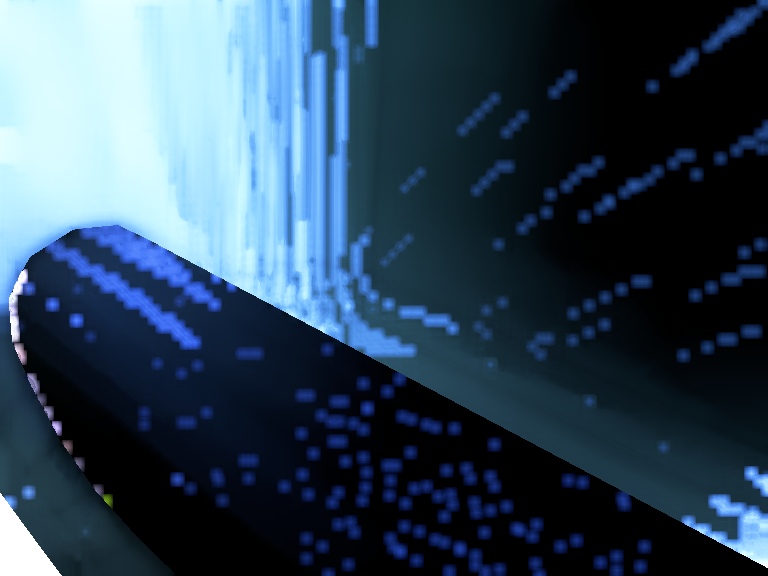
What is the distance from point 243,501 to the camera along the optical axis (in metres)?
0.119

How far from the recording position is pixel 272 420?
4.68 inches

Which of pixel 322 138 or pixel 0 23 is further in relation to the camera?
pixel 322 138

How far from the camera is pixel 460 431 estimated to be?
0.117 m

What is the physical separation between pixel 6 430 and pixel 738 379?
0.252 meters

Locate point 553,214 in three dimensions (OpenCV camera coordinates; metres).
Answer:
(0.063, -0.027, 0.190)

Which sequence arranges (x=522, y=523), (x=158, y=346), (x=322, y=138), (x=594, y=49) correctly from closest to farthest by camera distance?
(x=522, y=523) < (x=158, y=346) < (x=594, y=49) < (x=322, y=138)

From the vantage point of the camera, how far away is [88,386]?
0.486 ft

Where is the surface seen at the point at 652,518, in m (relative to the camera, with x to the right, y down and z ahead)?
(0.054, 0.047, 0.103)

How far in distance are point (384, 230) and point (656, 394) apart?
133 millimetres

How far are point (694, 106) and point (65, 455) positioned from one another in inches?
9.63

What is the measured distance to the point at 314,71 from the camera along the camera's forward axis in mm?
213

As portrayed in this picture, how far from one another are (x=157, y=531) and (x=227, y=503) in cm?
6.4

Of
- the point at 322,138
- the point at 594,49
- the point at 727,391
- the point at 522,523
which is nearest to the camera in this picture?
the point at 522,523

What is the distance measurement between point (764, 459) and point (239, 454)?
18.3cm

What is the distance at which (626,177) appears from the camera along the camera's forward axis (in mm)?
170

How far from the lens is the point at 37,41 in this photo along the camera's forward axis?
14.7cm

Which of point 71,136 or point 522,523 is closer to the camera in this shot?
point 522,523

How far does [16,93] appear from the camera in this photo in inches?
5.81

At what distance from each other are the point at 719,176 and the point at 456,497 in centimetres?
12.7

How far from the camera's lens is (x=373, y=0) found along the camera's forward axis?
0.194 m

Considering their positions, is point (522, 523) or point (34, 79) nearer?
point (522, 523)

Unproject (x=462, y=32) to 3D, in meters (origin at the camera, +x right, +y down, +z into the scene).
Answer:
(0.028, -0.091, 0.181)
